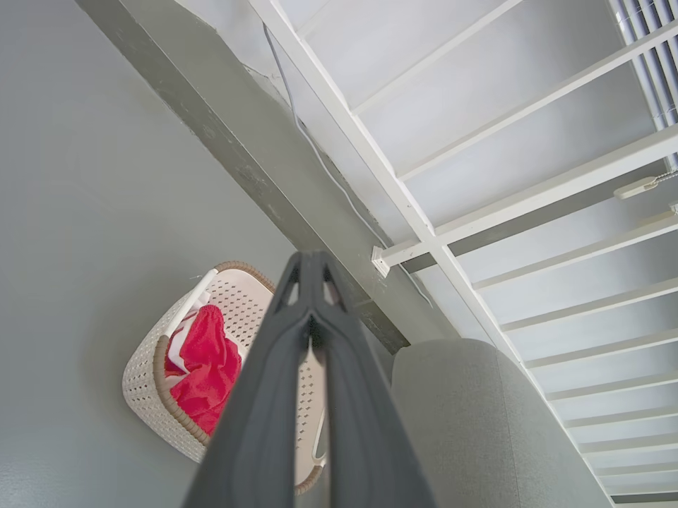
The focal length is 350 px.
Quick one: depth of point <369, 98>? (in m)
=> It's roughly 0.733m from the lens.
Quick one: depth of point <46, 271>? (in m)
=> It's roughly 0.389m from the lens.
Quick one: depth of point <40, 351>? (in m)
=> It's roughly 0.357m from the lens.
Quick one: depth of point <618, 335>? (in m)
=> It's roughly 1.069m from the lens.
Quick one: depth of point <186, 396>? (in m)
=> It's roughly 0.368m from the lens.
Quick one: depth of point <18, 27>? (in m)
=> It's roughly 0.454m from the lens.
